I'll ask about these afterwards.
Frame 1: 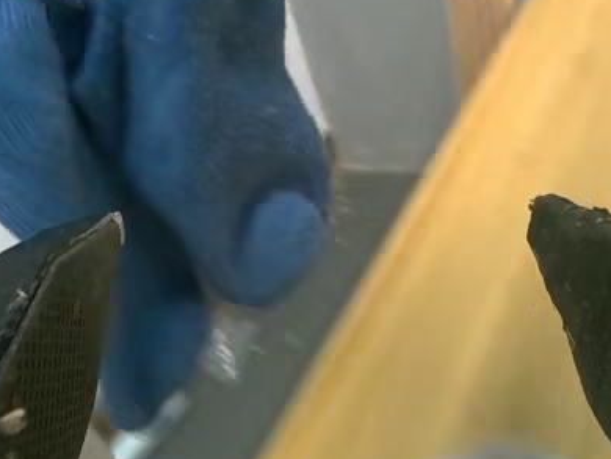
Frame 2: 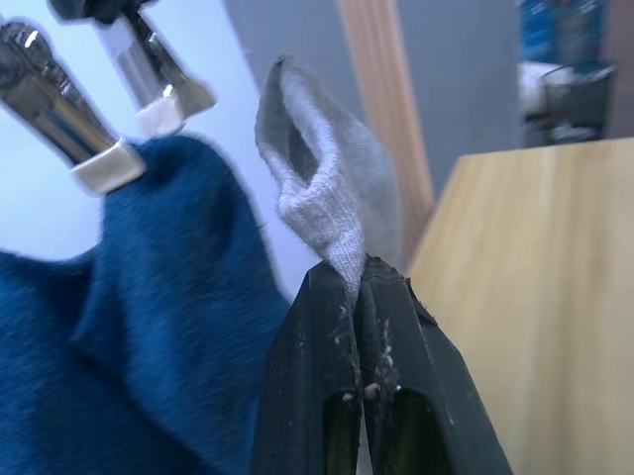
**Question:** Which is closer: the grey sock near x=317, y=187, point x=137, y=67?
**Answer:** The grey sock near x=317, y=187

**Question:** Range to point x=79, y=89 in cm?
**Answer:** 10.2 centimeters

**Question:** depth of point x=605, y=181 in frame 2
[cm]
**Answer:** 34.4 centimeters

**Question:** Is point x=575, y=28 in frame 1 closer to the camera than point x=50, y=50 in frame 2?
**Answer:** No

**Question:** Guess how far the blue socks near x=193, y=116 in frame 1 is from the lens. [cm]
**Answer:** 13.8 centimeters

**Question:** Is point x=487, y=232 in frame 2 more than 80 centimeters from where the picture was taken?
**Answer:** No

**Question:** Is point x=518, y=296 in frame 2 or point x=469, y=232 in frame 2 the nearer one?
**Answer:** Point x=518, y=296 in frame 2

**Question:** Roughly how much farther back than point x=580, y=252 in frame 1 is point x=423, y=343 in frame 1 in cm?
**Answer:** 15.2 centimeters

